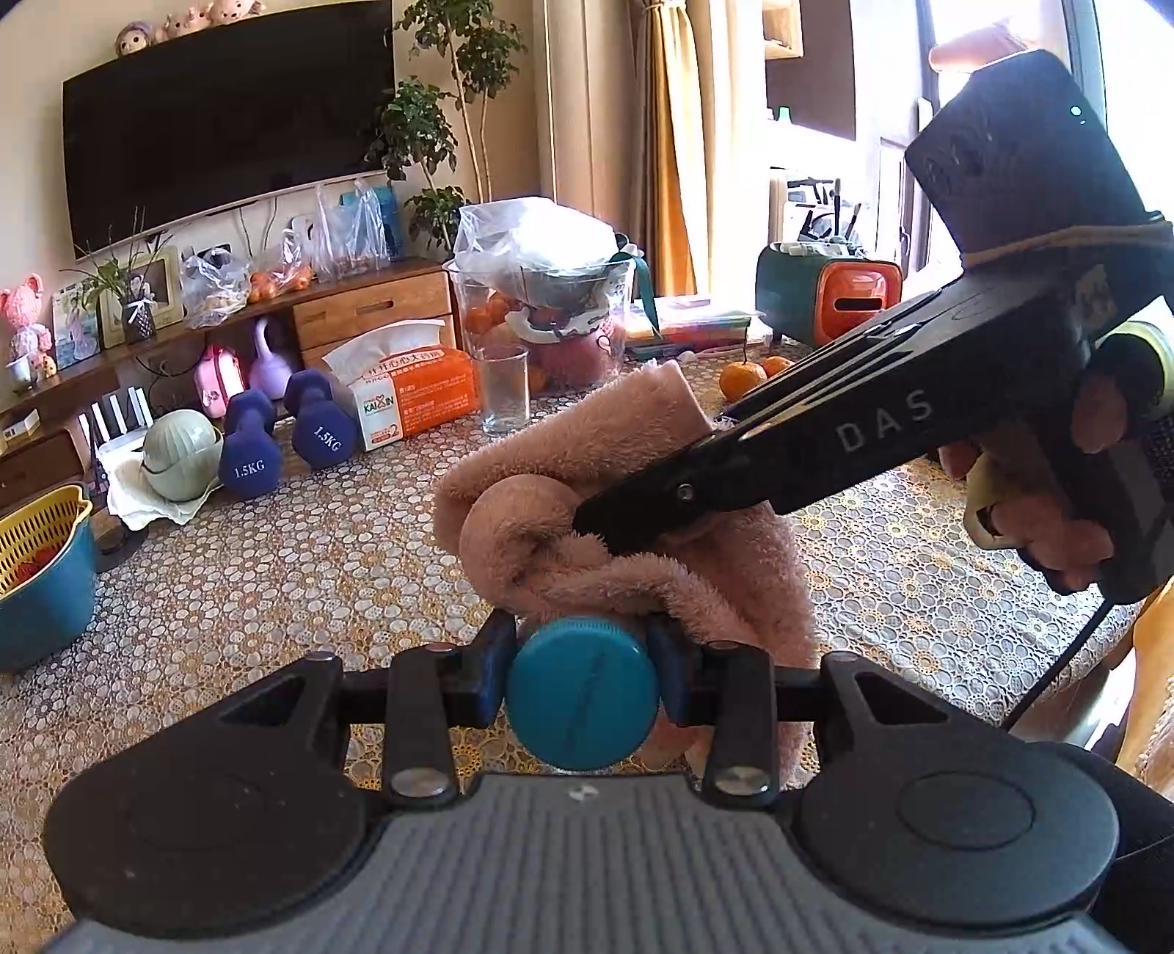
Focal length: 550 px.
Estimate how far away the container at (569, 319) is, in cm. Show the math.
True size: about 18.9 cm
Opposite edges: (461, 329), (624, 326)
Size in the image = sqrt((624 - 461)^2 + (329 - 326)^2) = 163 px
Distance from the camera = focal length * true size / size in the image = 550 * 18.9 / 163 = 63.8 cm
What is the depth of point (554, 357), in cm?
60.0
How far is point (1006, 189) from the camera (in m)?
0.097
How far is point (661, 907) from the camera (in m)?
0.040
